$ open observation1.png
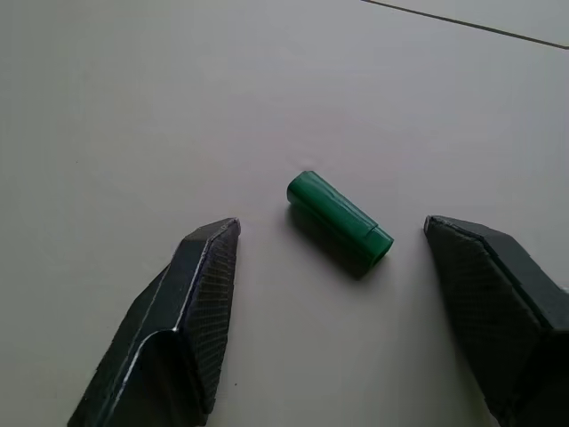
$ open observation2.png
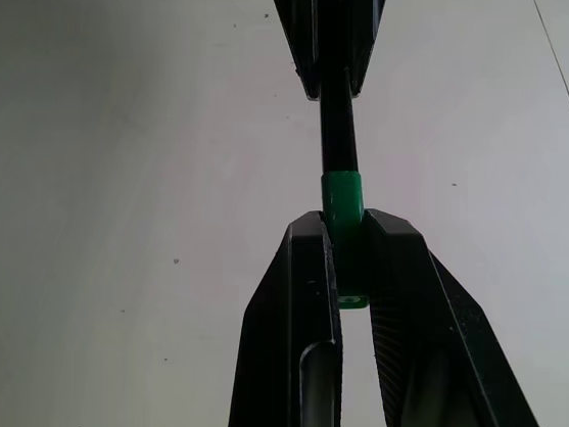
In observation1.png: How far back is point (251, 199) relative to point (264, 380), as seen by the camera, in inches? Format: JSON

{"result_in": 1.0}

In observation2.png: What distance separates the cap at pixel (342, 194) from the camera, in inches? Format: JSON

{"result_in": 3.7}

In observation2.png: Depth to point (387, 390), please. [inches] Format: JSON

{"result_in": 2.9}

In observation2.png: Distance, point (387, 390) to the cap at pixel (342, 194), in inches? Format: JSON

{"result_in": 1.7}

